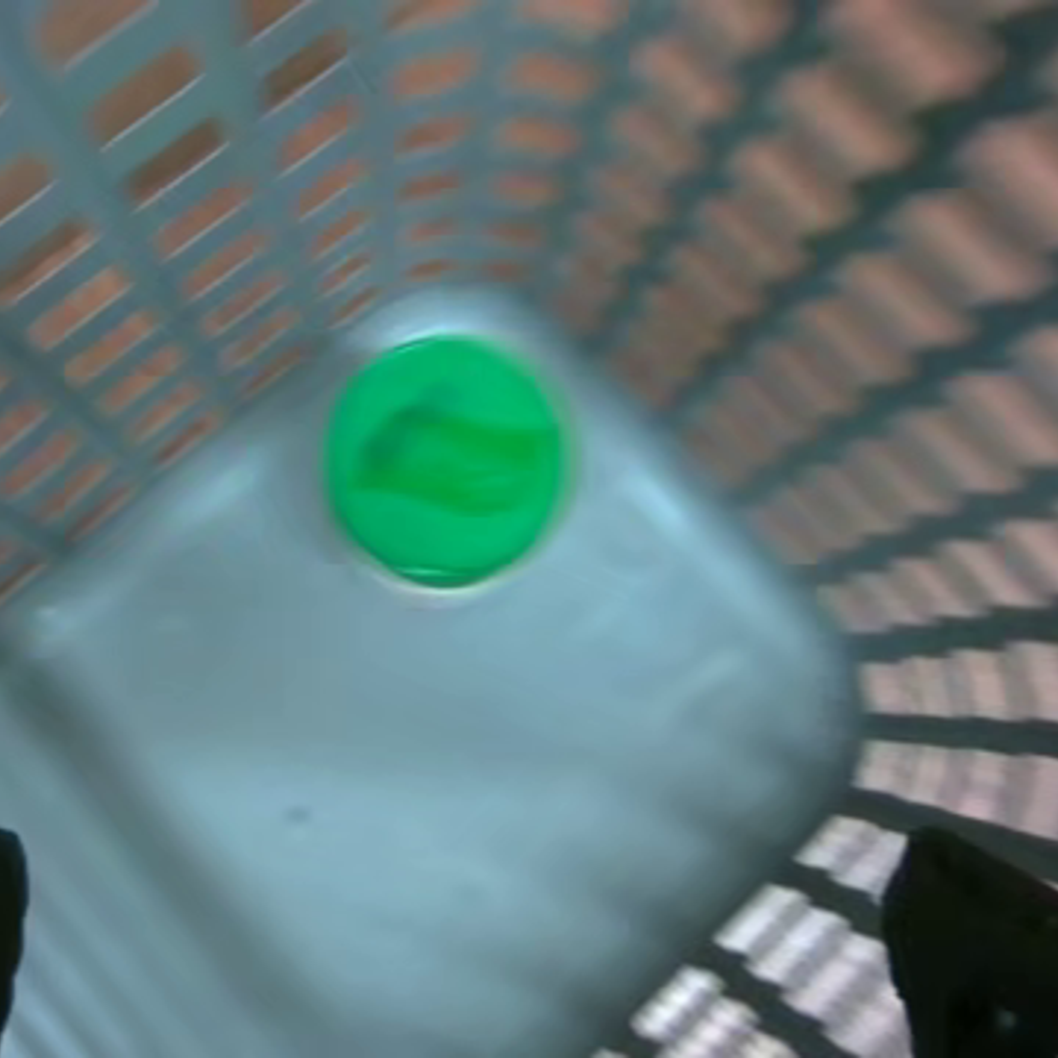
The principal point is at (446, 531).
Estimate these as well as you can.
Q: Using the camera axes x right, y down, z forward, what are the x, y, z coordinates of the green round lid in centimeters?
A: (0.0, -2.4, 26.1)
